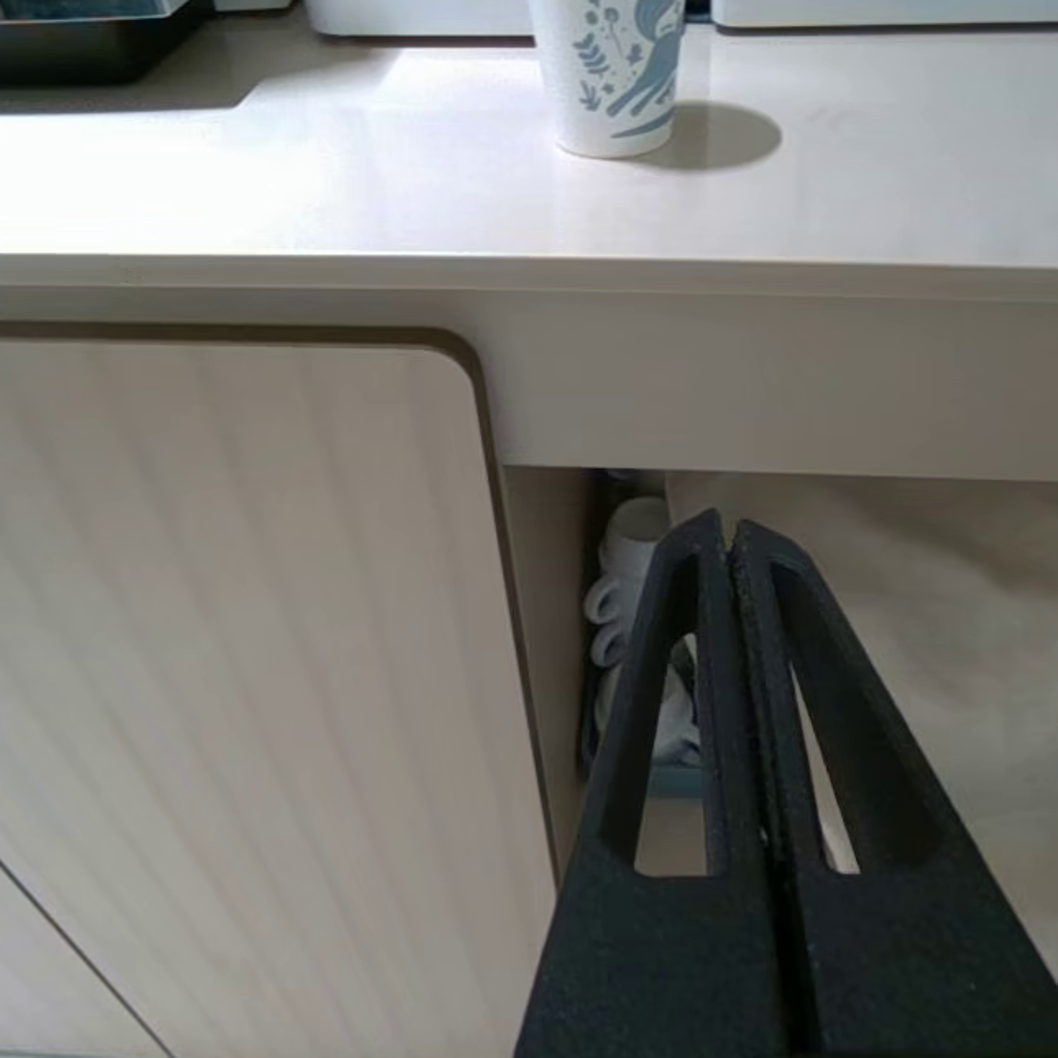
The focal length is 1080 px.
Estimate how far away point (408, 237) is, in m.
0.415
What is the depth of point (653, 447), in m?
0.472
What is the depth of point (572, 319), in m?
0.424
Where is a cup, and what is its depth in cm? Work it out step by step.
Position in the image: (615, 94)
Opposite edges: (542, 75), (676, 75)
Size in the image = 676 − 542 = 134 px
Physical size ≈ 5.5 cm
Distance = focal length × physical size ÷ size in the image = 1080 × 5.5 ÷ 134 = 44.3 cm
